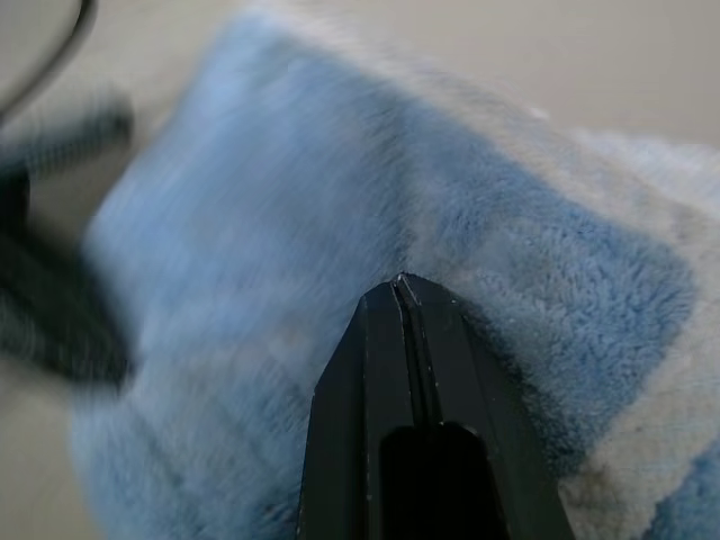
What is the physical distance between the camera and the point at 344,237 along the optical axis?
99 mm

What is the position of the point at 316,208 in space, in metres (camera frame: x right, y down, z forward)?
(-0.009, -0.014, 0.103)

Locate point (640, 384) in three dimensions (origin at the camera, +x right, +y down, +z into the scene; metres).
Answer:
(0.045, 0.018, 0.068)

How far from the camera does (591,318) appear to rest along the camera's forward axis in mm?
73

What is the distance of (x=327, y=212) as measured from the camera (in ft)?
0.334

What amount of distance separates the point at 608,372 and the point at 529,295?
0.057 ft

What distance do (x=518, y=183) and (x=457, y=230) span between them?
1.5cm

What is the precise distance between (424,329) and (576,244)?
3.3 centimetres

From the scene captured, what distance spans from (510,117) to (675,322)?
0.175ft

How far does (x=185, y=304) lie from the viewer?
0.100 metres

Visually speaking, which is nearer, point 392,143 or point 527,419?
point 527,419

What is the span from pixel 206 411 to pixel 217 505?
0.017m

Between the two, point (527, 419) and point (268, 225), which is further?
point (268, 225)

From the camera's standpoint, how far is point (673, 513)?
0.208 feet

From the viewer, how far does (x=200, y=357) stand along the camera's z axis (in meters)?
0.091

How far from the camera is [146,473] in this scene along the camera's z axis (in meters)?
0.079

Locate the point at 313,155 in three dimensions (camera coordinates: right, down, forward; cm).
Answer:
(-1.0, -2.8, 10.7)

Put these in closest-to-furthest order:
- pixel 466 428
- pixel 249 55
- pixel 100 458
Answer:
pixel 466 428, pixel 100 458, pixel 249 55

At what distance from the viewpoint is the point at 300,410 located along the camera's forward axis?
79 mm

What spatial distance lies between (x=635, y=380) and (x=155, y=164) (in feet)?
0.398

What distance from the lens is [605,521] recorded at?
6.7cm

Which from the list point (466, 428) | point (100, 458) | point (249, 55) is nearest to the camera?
point (466, 428)
